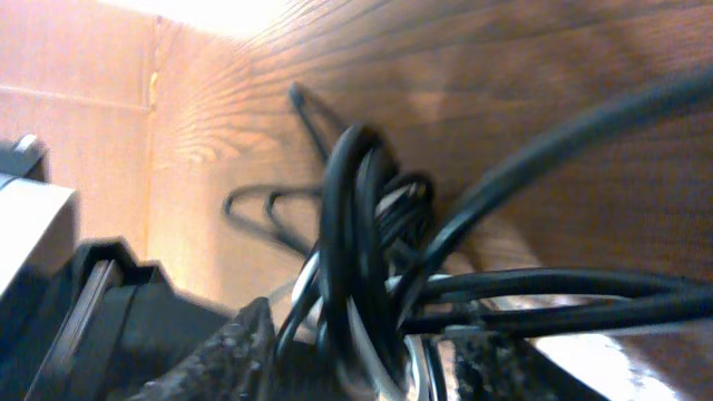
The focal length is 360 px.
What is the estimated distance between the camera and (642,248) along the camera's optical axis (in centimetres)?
9.1

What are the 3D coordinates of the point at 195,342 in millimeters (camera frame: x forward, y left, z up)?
(107, 47, -43)

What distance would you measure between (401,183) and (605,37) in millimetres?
79

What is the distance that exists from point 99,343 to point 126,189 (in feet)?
2.608

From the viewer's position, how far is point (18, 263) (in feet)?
0.206

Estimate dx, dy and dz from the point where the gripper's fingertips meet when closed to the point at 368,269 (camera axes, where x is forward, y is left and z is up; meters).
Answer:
(0.002, -0.004, 0.016)

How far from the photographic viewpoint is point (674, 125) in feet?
0.284

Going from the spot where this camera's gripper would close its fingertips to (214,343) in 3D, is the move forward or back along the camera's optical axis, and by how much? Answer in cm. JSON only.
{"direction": "back", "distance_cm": 2.6}

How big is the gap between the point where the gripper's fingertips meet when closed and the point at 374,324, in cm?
0.6

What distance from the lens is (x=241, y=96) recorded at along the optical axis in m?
0.338

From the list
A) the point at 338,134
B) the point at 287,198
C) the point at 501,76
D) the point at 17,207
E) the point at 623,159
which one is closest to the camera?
the point at 17,207

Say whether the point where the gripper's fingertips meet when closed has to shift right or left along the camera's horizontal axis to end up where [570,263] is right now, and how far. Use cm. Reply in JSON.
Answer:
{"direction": "right", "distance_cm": 6.3}

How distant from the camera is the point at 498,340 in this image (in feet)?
0.226

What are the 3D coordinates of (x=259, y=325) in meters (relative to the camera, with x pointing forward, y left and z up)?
(0.082, 0.022, -0.029)

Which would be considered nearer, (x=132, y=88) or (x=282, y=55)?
(x=282, y=55)

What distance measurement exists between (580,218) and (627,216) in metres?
0.011

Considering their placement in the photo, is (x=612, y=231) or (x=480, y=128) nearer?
(x=612, y=231)

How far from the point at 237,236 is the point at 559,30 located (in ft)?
0.958

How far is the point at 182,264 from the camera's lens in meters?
0.507

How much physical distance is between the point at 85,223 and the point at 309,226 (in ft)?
2.410

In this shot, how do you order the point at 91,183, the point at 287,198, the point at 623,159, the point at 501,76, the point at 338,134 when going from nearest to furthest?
the point at 623,159, the point at 501,76, the point at 338,134, the point at 287,198, the point at 91,183

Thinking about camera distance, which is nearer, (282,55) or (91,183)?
(282,55)

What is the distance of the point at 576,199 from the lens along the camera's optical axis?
0.104m

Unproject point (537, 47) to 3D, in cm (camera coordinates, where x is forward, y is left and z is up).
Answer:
(11.4, -5.9, 4.8)

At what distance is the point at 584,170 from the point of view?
102mm

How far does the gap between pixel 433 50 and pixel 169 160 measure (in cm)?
58.5

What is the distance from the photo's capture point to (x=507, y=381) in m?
0.062
